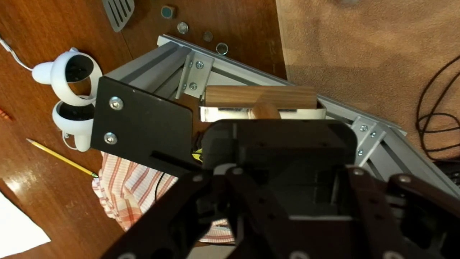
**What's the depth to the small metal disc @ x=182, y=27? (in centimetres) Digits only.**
46.2

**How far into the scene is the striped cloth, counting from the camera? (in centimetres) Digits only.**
59.4

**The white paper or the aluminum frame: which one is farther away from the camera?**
white paper

